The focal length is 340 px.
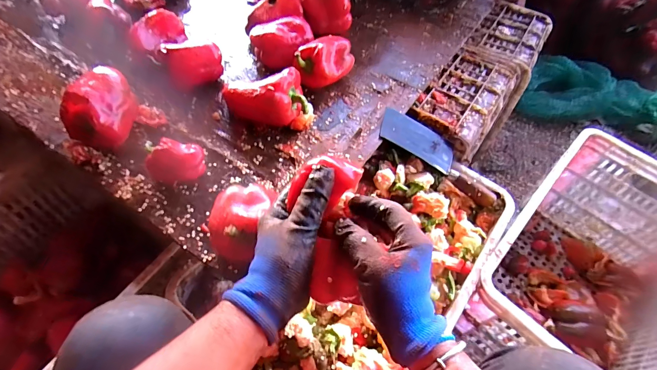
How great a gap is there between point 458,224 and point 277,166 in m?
0.318

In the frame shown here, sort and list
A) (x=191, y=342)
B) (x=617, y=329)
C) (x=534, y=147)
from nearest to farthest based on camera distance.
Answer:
(x=191, y=342)
(x=617, y=329)
(x=534, y=147)

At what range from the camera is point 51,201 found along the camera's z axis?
66.4cm

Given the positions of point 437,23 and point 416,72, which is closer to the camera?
point 416,72

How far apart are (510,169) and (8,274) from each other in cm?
122.6

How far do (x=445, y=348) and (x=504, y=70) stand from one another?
68.8 centimetres

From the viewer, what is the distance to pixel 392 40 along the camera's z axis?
0.772 m

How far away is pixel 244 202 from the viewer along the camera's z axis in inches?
16.20

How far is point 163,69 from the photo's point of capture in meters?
0.593

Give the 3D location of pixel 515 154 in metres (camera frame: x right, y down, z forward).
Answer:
(0.595, -0.098, 1.081)

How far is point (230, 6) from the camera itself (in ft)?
2.718

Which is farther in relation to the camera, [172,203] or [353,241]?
[172,203]

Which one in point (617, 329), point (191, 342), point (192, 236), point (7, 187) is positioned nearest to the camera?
point (191, 342)

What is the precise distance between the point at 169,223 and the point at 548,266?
86.9 centimetres

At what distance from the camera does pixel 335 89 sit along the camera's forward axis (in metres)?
0.653

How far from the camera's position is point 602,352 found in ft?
2.312

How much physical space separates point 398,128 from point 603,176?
53.4cm

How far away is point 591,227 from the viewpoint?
0.863 metres

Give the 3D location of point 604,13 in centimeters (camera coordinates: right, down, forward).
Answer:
(105.1, -65.1, 129.6)

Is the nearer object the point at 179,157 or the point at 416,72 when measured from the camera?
the point at 179,157

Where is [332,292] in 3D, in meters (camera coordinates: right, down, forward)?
(0.004, 0.104, 0.330)

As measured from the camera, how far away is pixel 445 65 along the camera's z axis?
0.739m

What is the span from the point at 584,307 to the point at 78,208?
42.93 inches
